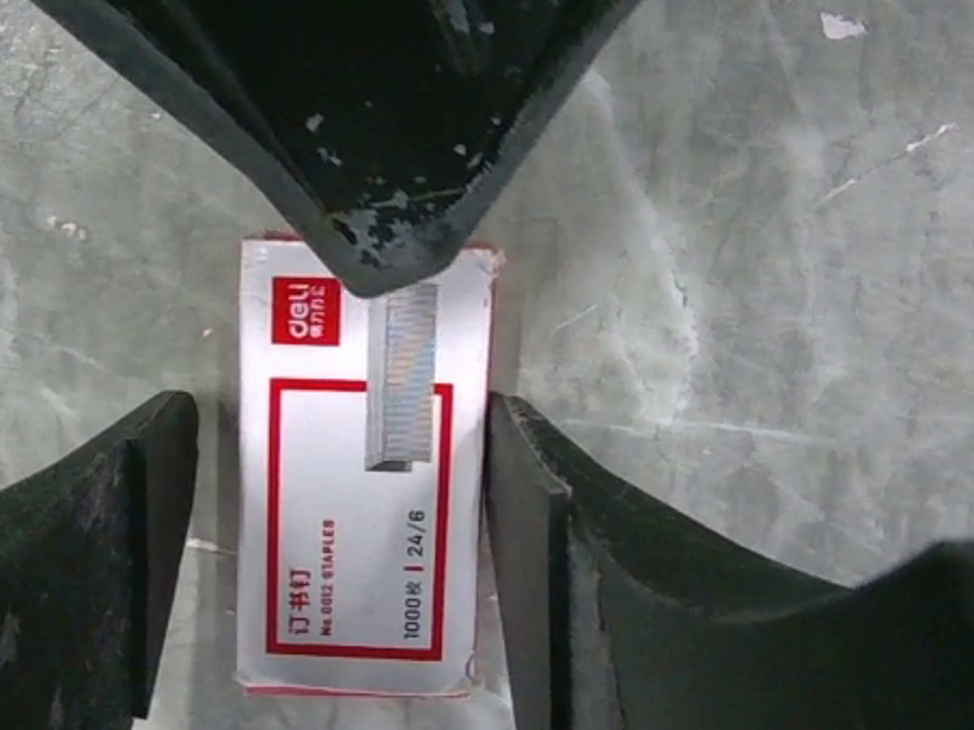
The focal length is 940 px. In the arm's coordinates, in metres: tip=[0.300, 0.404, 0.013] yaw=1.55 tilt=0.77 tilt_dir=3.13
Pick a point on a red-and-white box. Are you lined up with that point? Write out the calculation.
Red-and-white box: at (358, 537)
Going straight down, the gripper lands at: (336, 418)
Offset right in the picture ≈ 0.004 m
Offset up in the picture ≈ -0.016 m
Picture right, in the arm's axes = (cos(yaw), sin(yaw)) = (cos(1.55), sin(1.55)) = (0.021, 1.000)
Picture up, in the arm's axes = (-sin(yaw), cos(yaw)) = (-1.000, 0.021)
Move = offset right × picture right + offset up × picture up = 0.004 × (0.021, 1.000) + (-0.016) × (-1.000, 0.021) = (0.016, 0.004) m
Goal = tip + move = (0.300, 0.404) + (0.016, 0.004) = (0.316, 0.408) m
Distance to move = √(0.016² + 0.004²) = 0.016 m
Lined up (within 0.02 m)? 0.016 < 0.02, so yes
